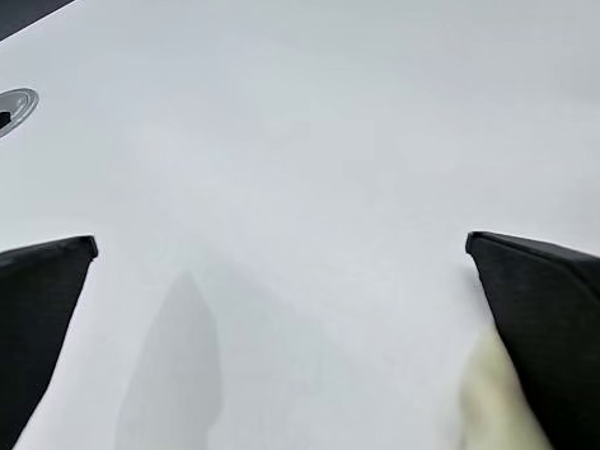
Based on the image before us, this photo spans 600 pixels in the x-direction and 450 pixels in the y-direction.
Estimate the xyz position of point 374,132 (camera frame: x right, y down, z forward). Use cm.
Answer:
(3.2, -4.0, 16.9)

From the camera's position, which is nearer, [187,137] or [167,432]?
[167,432]

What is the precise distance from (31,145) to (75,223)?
0.085 m

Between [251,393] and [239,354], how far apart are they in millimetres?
13

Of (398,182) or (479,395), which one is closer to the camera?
(479,395)

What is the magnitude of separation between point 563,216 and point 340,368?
8.6 cm

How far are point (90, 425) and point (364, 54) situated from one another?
8.11 inches

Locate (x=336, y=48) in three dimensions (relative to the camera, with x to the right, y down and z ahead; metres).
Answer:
(0.021, -0.100, 0.223)

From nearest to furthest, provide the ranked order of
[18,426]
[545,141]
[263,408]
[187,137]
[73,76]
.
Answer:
1. [18,426]
2. [263,408]
3. [545,141]
4. [187,137]
5. [73,76]

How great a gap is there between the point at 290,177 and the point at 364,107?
53 millimetres

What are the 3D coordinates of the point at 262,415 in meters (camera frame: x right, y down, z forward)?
(-0.010, 0.051, 0.102)

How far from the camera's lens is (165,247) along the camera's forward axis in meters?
0.151

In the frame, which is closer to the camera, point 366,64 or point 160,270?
point 160,270

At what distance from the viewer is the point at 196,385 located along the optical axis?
0.111 metres

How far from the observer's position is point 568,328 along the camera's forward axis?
63mm

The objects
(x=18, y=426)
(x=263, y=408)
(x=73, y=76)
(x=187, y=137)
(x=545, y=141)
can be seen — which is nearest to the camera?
(x=18, y=426)

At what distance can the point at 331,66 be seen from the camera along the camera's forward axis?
0.212 metres

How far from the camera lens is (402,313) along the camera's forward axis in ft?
0.366

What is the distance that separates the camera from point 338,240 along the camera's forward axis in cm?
13.4

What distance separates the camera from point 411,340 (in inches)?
4.16

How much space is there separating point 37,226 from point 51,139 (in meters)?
0.071

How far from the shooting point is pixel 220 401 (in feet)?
0.350

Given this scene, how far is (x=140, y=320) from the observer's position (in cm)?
13.0
